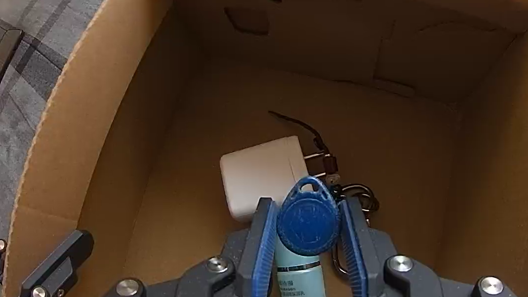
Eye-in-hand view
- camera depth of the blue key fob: 12cm
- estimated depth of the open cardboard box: 12cm
